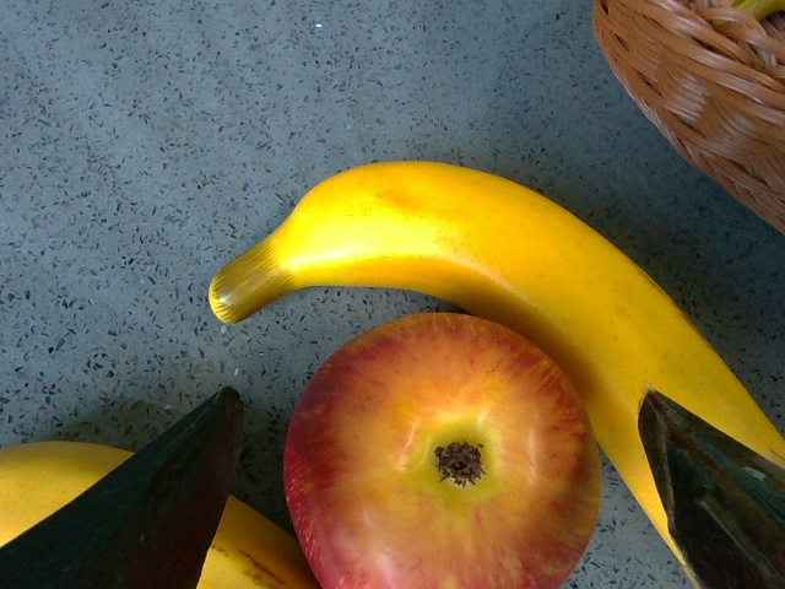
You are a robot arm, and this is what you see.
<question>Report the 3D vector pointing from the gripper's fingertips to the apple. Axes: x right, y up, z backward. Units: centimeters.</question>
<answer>0.1, -1.0, 1.0</answer>
